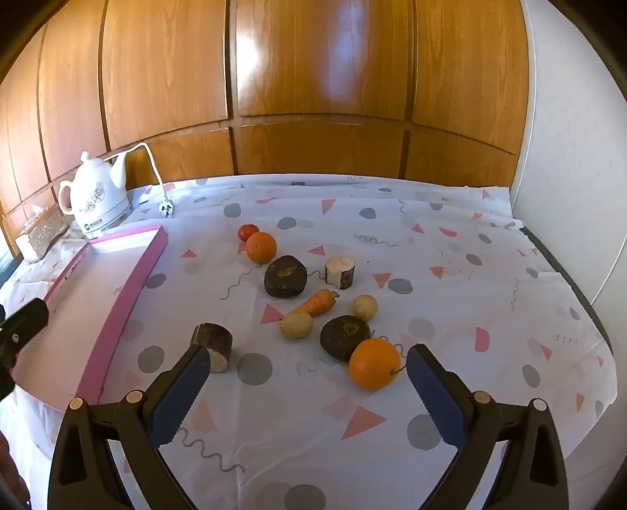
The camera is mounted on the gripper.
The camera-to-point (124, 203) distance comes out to 42.2 centimeters.
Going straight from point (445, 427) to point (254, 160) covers 55.2 centimeters.
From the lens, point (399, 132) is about 44.0 centimeters away.
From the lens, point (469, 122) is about 39.6 centimeters away.
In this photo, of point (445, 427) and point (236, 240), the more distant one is point (236, 240).
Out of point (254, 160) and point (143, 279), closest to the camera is point (143, 279).
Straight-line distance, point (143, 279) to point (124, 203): 32.3 centimeters.
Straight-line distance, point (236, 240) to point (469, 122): 58.7 centimeters.
